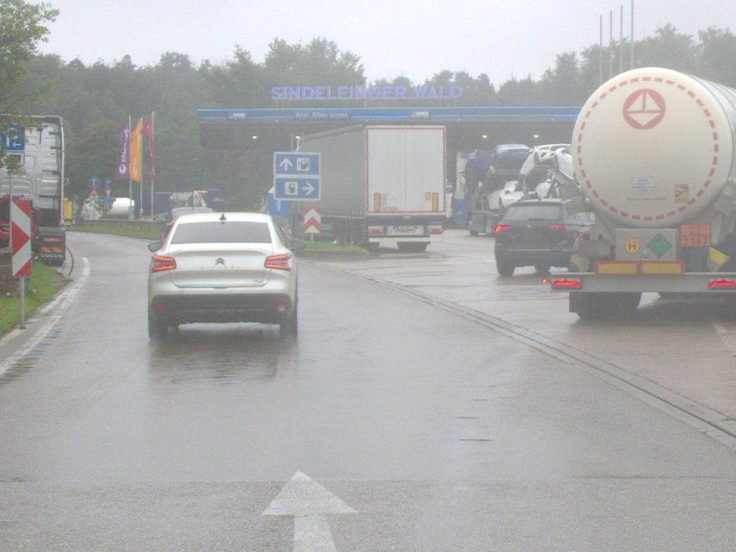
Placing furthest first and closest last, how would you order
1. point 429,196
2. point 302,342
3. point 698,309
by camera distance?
point 429,196 > point 698,309 > point 302,342

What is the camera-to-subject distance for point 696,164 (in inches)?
1096

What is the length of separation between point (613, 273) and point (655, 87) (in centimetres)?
242

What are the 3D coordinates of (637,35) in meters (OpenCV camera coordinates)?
(3.43, -3.05, 28.07)

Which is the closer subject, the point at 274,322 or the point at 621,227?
the point at 274,322

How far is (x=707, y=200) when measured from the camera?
27826 mm

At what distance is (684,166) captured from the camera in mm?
27854

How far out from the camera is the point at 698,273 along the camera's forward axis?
2767cm

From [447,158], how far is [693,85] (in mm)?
40632

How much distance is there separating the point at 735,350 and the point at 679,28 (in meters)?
6.05

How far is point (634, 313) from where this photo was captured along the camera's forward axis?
27855 millimetres

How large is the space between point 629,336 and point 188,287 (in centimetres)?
520

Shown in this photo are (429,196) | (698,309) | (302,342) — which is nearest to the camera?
(302,342)

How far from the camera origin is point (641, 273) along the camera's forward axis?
2788 centimetres

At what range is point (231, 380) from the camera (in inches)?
987

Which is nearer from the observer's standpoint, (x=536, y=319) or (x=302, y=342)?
(x=302, y=342)

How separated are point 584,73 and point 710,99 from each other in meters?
1.65

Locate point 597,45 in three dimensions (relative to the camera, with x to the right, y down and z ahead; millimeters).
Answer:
(2941, -2933, 28241)

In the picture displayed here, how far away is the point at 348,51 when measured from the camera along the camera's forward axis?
70.7 metres

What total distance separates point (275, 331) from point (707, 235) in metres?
6.01

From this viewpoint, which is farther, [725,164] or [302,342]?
[725,164]

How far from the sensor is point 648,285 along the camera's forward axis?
27.9 meters

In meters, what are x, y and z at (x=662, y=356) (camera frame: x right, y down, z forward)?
(3.00, 0.82, 22.50)
